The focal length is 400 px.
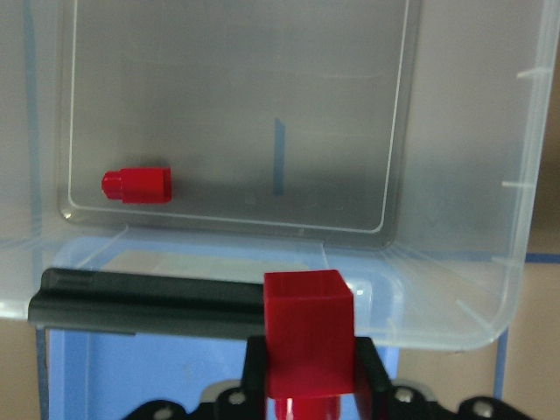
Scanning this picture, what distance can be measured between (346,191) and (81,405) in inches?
13.62

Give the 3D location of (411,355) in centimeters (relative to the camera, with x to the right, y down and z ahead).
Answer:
(13.3, 15.2, 42.1)

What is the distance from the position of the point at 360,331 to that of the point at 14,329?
363mm

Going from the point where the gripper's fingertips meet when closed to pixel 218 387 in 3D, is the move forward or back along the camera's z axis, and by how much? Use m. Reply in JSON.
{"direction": "back", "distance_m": 0.039}

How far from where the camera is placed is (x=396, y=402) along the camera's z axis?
11.0 cm

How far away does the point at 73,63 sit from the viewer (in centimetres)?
37.6

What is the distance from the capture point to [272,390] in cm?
14.2

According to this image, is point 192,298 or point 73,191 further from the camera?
point 73,191

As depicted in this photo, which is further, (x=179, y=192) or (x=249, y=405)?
(x=179, y=192)

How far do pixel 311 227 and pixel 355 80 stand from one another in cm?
14.6

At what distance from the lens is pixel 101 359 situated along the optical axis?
412mm

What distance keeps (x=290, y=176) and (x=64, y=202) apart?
0.219 m

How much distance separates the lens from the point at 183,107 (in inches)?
15.03

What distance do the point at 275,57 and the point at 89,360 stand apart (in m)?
0.353

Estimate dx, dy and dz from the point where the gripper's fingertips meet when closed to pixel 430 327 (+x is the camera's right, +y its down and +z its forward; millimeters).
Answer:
(74, 11, 77)

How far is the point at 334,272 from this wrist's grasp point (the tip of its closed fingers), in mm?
34

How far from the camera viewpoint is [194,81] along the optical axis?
0.379m

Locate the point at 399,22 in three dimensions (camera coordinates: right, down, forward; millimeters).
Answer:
(108, -175, 377)

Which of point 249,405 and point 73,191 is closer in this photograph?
point 249,405

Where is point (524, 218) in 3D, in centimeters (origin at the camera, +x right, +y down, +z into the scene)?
(13.6, 0.5, 22.7)

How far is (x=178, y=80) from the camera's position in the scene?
0.379m

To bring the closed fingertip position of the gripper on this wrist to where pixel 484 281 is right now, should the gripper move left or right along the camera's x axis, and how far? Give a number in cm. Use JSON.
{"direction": "right", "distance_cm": 11.3}

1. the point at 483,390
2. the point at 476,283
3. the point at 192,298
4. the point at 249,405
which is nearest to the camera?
the point at 249,405

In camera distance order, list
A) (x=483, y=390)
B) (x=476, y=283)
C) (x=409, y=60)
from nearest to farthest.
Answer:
(x=476, y=283) → (x=409, y=60) → (x=483, y=390)

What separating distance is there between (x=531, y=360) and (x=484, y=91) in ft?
1.008

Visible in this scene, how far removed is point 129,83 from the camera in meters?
0.378

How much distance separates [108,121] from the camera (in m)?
0.382
